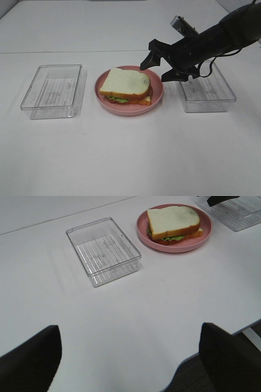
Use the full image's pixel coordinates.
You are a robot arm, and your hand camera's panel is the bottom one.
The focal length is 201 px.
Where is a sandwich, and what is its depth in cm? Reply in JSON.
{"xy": [173, 220], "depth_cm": 53.4}
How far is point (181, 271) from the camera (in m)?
0.49
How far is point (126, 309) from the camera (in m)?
0.42
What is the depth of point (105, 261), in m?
0.52
